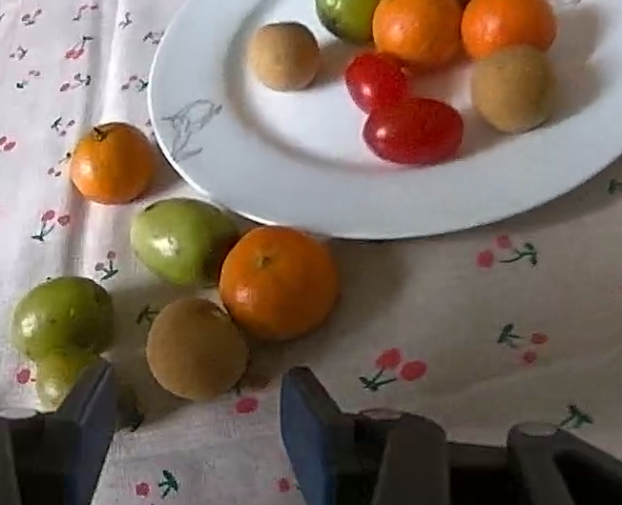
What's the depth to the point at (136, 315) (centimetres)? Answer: The point at (136, 315) sits about 22.4 centimetres away.
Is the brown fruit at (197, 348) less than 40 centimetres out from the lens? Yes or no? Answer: Yes
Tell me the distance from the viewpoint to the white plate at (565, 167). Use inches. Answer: Its depth is about 7.8 inches.
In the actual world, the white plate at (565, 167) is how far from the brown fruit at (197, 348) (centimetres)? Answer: About 11.6 centimetres apart.
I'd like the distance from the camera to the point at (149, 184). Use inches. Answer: 10.2 inches or so.
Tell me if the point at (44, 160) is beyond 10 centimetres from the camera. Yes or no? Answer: Yes
